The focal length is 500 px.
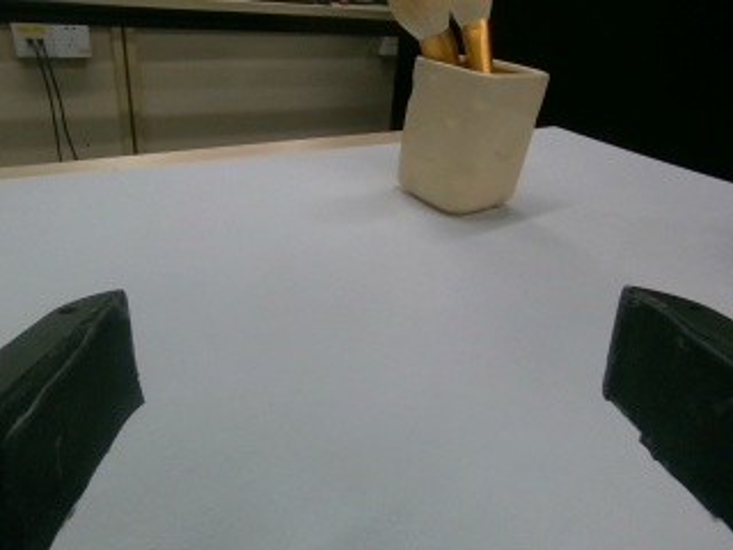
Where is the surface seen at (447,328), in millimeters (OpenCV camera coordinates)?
(44, 30, 278)

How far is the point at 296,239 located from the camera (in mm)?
340

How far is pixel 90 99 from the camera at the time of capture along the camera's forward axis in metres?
1.30

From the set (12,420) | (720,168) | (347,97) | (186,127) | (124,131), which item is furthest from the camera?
(347,97)

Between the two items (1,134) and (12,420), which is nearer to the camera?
(12,420)

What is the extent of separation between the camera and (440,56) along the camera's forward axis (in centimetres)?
38.2

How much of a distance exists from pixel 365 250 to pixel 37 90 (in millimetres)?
1299

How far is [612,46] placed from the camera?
3.319 ft

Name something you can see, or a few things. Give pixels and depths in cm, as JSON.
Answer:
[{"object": "cup", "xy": [468, 134], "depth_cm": 37.2}, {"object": "brushes", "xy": [479, 46], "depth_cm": 37.8}, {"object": "wall socket", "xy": [51, 40], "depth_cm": 117.0}]

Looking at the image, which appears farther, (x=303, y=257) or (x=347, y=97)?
(x=347, y=97)

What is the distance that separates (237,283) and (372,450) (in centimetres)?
13.3

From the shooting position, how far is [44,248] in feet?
0.94

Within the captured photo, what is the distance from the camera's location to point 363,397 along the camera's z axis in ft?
0.74

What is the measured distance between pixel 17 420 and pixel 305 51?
1.74 m

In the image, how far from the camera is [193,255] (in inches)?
11.98

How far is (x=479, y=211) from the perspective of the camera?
422mm

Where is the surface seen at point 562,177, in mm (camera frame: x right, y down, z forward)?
(198, -99, 527)

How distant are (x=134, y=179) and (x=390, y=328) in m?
0.26
